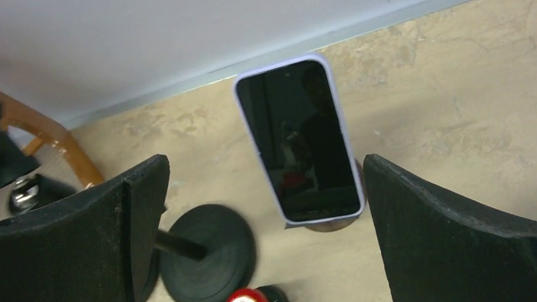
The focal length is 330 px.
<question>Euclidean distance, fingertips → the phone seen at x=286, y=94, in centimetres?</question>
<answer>approx. 10.2 centimetres</answer>
